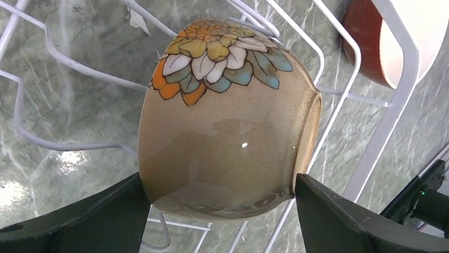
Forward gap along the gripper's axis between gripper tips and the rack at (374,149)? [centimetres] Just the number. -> 3.3
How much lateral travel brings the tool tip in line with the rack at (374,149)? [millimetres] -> 94 right
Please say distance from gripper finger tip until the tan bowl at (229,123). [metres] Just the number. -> 0.043
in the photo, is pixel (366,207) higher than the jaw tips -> no
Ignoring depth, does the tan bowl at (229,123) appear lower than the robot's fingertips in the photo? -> no
